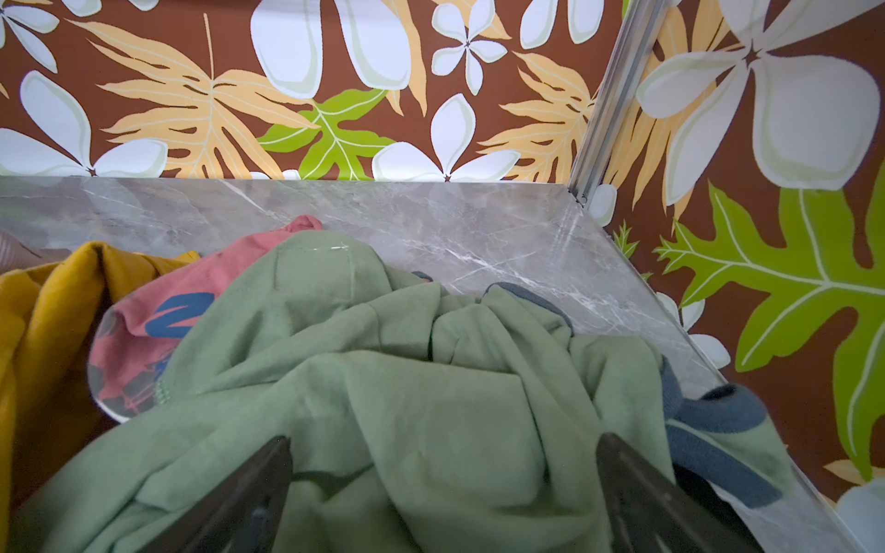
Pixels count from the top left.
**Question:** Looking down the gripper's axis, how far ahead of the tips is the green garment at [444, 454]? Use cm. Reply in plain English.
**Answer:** The forward offset of the green garment from the gripper's fingertips along the gripper's axis is 0.9 cm.

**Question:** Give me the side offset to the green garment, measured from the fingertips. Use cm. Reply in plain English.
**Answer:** The lateral shift required before the jaws line up with the green garment is 0.2 cm to the right.

